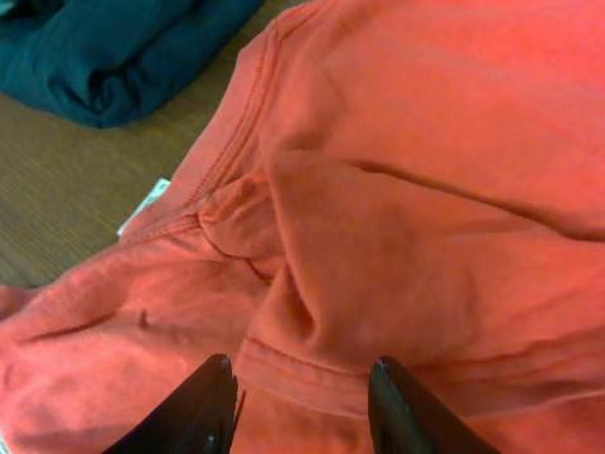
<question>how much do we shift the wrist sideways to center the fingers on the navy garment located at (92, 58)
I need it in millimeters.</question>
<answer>95 mm to the left</answer>
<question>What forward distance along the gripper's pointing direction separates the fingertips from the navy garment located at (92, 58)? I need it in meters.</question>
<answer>Approximately 0.127 m</answer>
